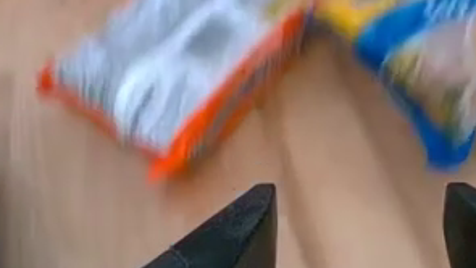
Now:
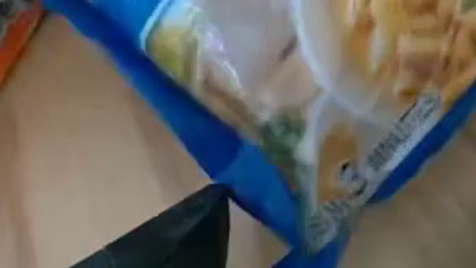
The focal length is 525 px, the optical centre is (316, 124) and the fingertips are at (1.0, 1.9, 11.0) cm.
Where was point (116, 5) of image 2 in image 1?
[379, 43]
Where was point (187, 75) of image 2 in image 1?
[409, 71]
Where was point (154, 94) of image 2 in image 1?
[385, 82]
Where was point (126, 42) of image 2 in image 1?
[374, 60]
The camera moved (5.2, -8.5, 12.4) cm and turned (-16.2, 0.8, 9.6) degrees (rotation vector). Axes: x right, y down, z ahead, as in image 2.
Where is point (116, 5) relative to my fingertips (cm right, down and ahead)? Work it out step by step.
Same point in image 1: (379, 43)
Lens distortion: small
Corrected for the turn = (379, 43) rotated by (16.2, -0.8, -9.6) degrees = (348, -130)
Disparity in x = 348 - 116 = 232 px
Pixels from centre = 348 - 316 = 32 px
Depth = (focal length · move right - pixels from centre · move ahead) / disparity = (525 · 5.2 - 32 · 12.4) / 232 = (2730 - 396.8) / 232 = 2333.2 / 232 = 10.1 cm
Right of the camera = (x - centre x) · depth / focal length = (116 - 316) · 10.1 / 525 = -3.8 cm
Down from the camera = (y - centre y) · depth / focal length = (5 - 124) · 10.1 / 525 = -2.3 cm
From the fingertips = (right, down, depth) - fingertips = (-3.8, -2.3, 10.1) - (1.0, 1.9, 11.0) = (-4.8, -4.2, -0.9) cm
If I closed now, would that point be between the fingertips? no
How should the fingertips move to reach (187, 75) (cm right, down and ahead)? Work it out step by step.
Same point in image 1: (409, 71)
Lens distortion: small
Corrected for the turn = (409, 71) rotated by (16.2, -0.8, -9.6) degrees = (384, -103)
Disparity in x = 384 - 187 = 197 px
Pixels from centre = 384 - 316 = 68 px
Depth = (focal length · move right - pixels from centre · move ahead) / disparity = (525 · 5.2 - 68 · 12.4) / 197 = (2730 - 843.2) / 197 = 1886.8 / 197 = 9.6 cm
Right of the camera = (x - centre x) · depth / focal length = (187 - 316) · 9.6 / 525 = -2.4 cm
Down from the camera = (y - centre y) · depth / focal length = (75 - 124) · 9.6 / 525 = -0.9 cm
From the fingertips = (right, down, depth) - fingertips = (-2.4, -0.9, 9.6) - (1.0, 1.9, 11.0) = (-3.4, -2.8, -1.4) cm
If I closed now, would that point be between the fingertips? no
